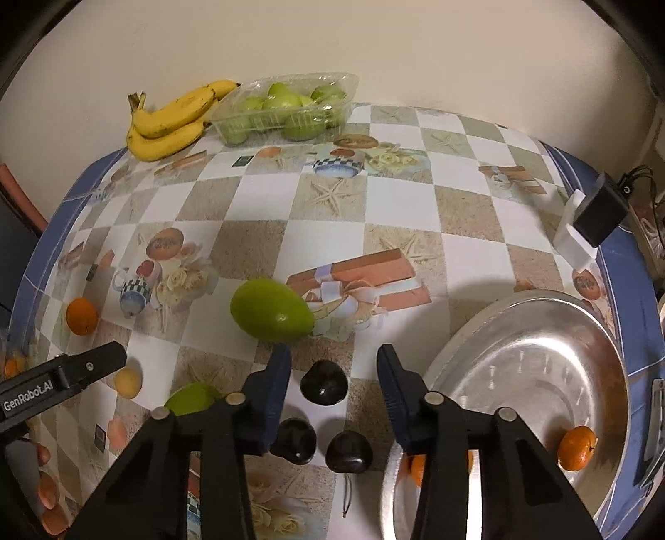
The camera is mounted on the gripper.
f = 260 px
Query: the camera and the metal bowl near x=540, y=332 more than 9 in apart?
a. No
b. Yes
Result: a
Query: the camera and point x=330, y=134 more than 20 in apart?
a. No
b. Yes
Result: a
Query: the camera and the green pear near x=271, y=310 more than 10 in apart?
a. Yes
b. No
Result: b
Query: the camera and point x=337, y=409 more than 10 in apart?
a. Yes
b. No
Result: b
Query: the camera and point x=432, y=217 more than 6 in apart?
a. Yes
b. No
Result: a
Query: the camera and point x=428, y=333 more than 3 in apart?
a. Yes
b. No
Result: a
